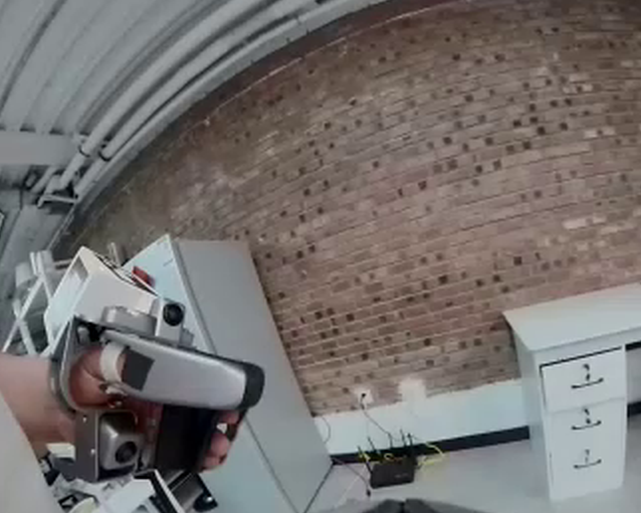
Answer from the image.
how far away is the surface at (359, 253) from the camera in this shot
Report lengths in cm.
164.4 cm

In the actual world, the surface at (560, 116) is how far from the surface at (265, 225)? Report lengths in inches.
66.5 in

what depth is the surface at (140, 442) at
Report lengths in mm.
188 mm

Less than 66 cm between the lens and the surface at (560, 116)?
no

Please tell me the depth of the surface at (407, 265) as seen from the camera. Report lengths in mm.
1530 mm

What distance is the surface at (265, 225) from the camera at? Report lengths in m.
1.898 m

